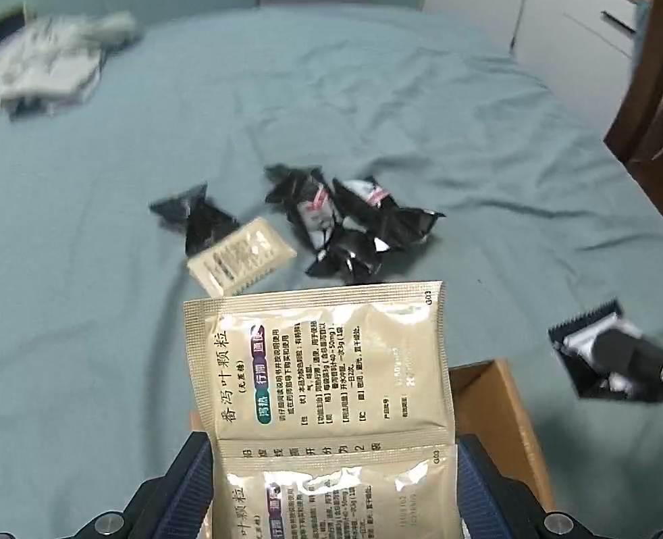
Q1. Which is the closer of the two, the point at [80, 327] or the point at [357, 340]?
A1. The point at [357, 340]

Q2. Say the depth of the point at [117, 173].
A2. 40.2cm

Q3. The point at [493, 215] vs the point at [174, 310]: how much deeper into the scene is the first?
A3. 10.1cm

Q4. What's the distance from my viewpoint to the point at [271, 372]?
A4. 11.0cm

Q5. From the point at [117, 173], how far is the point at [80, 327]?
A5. 19.1cm

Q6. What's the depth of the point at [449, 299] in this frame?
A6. 33.8cm

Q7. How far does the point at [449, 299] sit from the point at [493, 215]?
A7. 12.6cm

